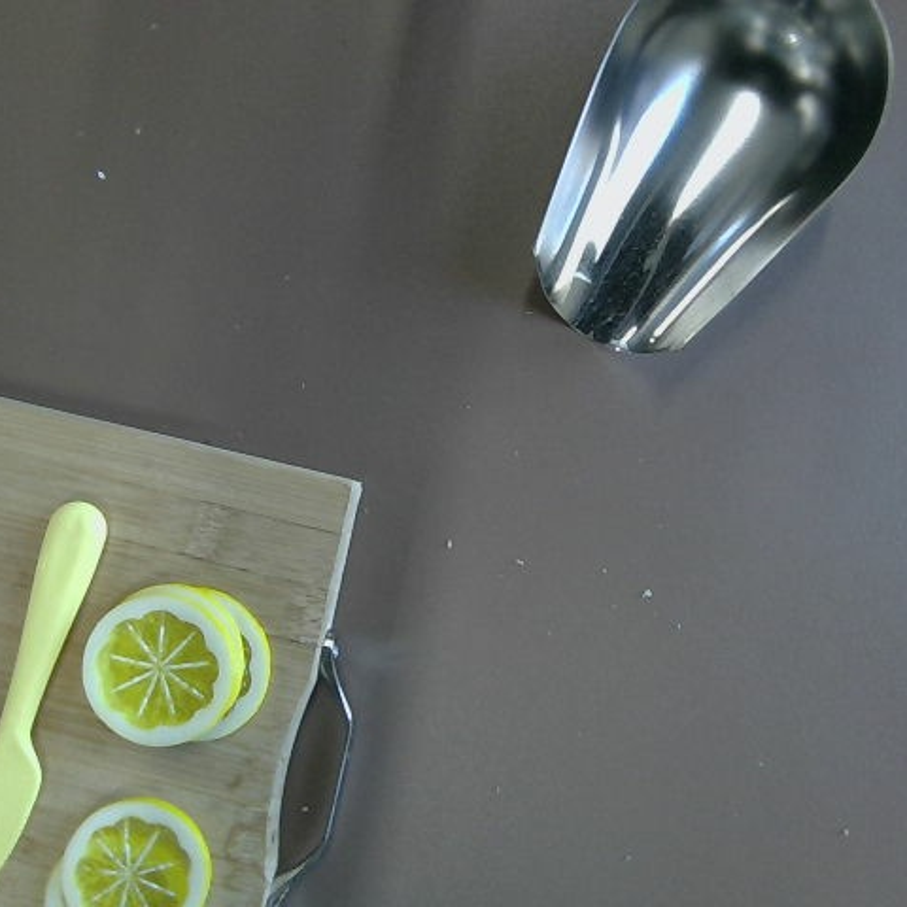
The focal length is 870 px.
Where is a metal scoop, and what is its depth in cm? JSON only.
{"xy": [730, 112], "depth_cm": 31.9}
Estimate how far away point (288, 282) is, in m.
0.352
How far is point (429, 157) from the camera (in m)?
0.349
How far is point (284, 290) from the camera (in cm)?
35.2
